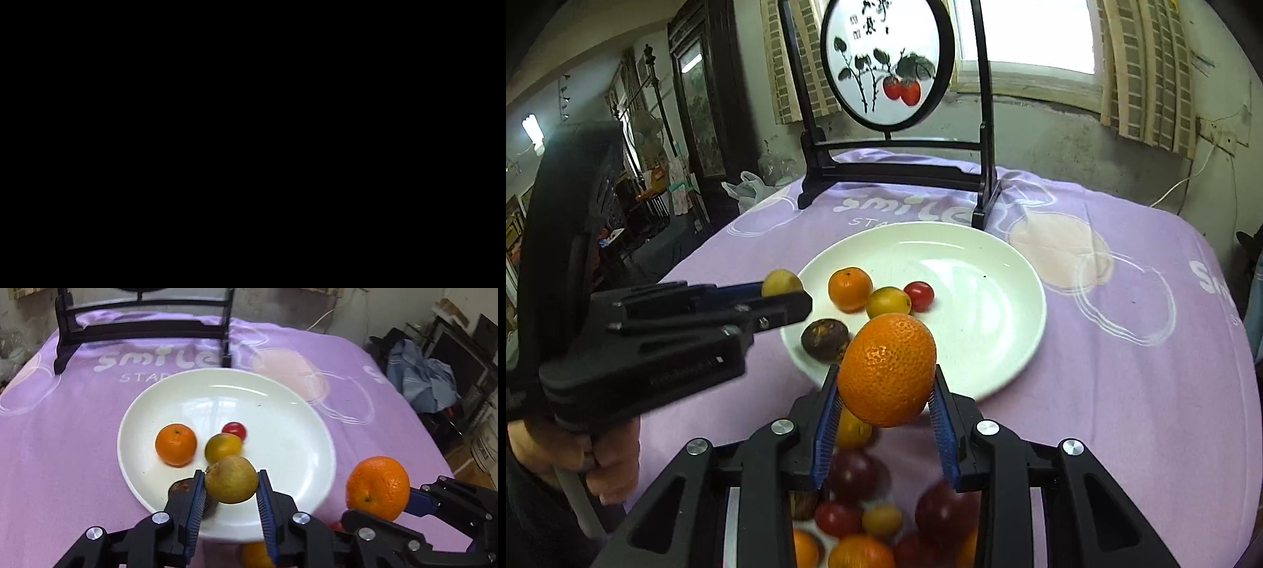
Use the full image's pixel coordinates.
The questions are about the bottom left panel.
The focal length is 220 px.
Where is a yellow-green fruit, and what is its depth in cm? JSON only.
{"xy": [231, 479], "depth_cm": 10.6}
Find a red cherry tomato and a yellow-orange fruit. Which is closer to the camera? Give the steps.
Red cherry tomato: at (234, 429), depth ≈ 25.8 cm
Yellow-orange fruit: at (223, 447), depth ≈ 22.6 cm
Compare the depths: 22.6 < 25.8
Closer: yellow-orange fruit
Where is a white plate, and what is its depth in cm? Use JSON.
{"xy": [287, 409], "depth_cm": 32.1}
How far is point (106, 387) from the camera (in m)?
0.312
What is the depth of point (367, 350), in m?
1.167
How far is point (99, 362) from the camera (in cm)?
36.0
